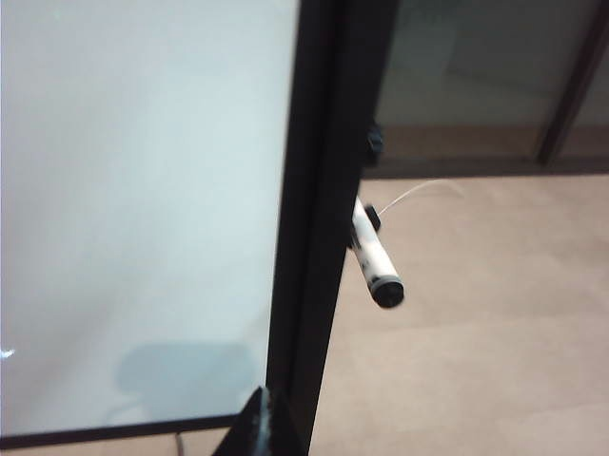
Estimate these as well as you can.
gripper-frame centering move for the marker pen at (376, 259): 3.8 centimetres to the right / 4.0 centimetres down
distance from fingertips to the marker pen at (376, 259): 12.0 centimetres
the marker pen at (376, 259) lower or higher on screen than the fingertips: higher
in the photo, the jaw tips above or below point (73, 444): above
